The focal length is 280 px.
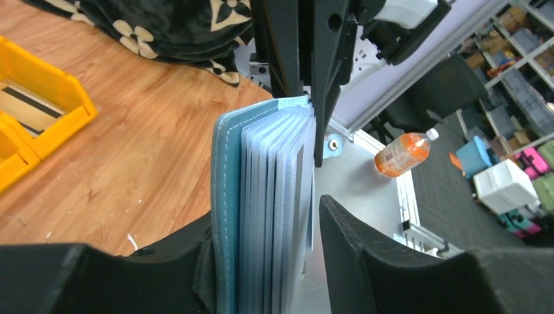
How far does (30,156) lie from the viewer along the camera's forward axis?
1.269 ft

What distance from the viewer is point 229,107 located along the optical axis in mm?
714

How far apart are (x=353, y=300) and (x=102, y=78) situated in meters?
0.648

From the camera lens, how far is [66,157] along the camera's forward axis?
449mm

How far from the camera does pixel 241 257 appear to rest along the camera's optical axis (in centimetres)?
9.1

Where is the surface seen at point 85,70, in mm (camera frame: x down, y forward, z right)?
(-177, 551, -389)

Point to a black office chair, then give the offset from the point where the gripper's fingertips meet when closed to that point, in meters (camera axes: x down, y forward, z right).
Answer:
(451,85), offset (-0.637, 2.171, 1.410)

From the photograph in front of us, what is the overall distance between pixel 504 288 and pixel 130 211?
509 millimetres

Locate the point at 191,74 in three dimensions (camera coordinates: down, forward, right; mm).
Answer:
(-215, 705, -228)

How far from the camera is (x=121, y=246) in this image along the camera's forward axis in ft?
1.391

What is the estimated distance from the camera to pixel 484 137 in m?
4.188

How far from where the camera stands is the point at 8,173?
0.365 metres

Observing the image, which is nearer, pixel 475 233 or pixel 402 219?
pixel 402 219

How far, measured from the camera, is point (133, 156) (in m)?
0.510

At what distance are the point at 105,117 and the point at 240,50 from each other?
46.2cm

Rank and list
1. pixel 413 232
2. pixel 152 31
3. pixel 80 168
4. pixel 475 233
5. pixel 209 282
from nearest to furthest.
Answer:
pixel 209 282, pixel 80 168, pixel 152 31, pixel 413 232, pixel 475 233

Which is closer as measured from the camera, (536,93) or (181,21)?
(181,21)

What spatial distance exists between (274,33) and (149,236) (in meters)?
0.411
